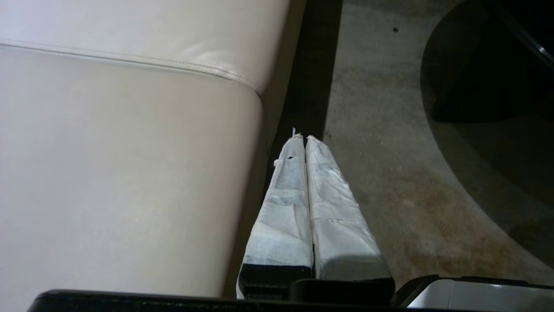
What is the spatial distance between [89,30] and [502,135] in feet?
3.223

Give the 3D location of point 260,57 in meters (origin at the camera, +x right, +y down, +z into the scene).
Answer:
(-0.020, -0.134, 0.356)

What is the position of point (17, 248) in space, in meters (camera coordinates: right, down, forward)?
(-0.233, 0.078, 0.252)

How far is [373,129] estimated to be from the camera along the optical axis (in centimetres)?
79.2

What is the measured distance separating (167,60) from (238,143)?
147mm

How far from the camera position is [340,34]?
3.086 ft

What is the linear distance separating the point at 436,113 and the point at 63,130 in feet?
2.712

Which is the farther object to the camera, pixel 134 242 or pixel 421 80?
pixel 421 80

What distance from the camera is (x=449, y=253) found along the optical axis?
658 mm

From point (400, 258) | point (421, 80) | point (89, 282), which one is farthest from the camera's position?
point (421, 80)

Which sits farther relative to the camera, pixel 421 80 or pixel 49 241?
pixel 421 80

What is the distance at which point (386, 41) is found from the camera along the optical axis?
922 millimetres

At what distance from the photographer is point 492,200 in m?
0.704

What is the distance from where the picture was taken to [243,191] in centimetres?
28.9

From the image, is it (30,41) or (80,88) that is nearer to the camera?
(80,88)

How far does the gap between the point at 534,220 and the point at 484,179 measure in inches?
5.56

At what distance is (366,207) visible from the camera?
705 millimetres

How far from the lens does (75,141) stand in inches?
11.78

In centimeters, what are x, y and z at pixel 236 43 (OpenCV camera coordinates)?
(-5.1, -15.1, 35.5)

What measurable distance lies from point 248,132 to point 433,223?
591mm

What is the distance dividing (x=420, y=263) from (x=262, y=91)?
0.570 m

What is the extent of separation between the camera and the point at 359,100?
83.1 cm

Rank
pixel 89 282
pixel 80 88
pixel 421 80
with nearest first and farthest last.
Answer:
pixel 89 282 < pixel 80 88 < pixel 421 80
